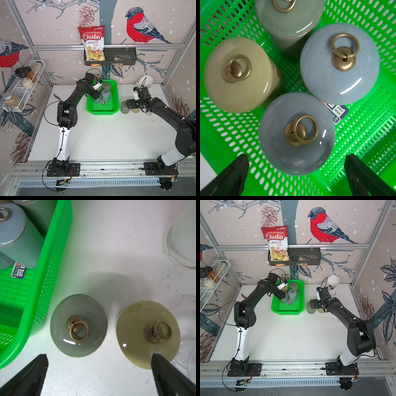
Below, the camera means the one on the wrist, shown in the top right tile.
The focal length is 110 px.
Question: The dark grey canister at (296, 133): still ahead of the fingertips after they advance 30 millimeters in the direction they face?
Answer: no

